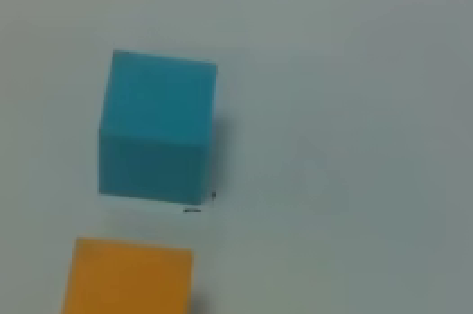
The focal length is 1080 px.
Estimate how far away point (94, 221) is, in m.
0.416
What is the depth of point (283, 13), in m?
0.487
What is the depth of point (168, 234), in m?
0.416
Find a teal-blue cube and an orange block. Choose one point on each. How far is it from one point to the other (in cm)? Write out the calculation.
Teal-blue cube: at (157, 101), depth ≈ 40.0 cm
Orange block: at (130, 289), depth ≈ 35.6 cm
Offset across the image ≈ 6.9 cm
Depth offset = 40.0 - 35.6 = 4.4 cm
Straight-line distance = sqrt(offset across the image^2 + depth offset^2) = sqrt(6.9^2 + 4.4^2) = 8.2 cm
